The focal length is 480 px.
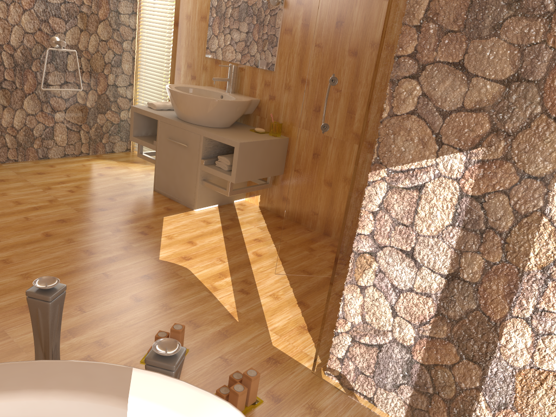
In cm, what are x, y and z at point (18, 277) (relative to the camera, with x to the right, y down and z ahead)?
(-120, 32, 223)

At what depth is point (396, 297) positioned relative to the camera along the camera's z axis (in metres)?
1.60

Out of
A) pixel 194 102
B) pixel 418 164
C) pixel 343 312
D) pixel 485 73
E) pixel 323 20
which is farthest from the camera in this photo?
pixel 194 102

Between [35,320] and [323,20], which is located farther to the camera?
[323,20]

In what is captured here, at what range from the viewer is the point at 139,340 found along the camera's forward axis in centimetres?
193

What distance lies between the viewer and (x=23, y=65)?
354 cm

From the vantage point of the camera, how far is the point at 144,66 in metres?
4.24

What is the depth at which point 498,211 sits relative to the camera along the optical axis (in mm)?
1346

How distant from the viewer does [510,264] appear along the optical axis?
4.43 ft

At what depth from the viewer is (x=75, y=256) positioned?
98.2 inches

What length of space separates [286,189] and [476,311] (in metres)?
2.11

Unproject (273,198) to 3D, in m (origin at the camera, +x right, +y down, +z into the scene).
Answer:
(-0.03, -0.07, 3.52)

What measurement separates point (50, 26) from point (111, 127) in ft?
3.12

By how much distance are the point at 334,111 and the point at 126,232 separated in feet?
4.67

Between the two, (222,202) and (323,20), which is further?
(222,202)

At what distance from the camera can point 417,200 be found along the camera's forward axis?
1493 millimetres

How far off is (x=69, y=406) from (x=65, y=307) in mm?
1501

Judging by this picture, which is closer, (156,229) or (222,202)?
(156,229)

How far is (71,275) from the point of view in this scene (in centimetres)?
231

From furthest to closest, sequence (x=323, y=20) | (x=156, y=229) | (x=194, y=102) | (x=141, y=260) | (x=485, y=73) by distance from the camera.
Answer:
(x=194, y=102) > (x=156, y=229) > (x=141, y=260) > (x=323, y=20) > (x=485, y=73)

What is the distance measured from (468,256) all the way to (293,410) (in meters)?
0.81

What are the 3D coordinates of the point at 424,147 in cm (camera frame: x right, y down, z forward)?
(44, -18, 145)

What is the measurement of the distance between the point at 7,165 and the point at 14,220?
1092 mm
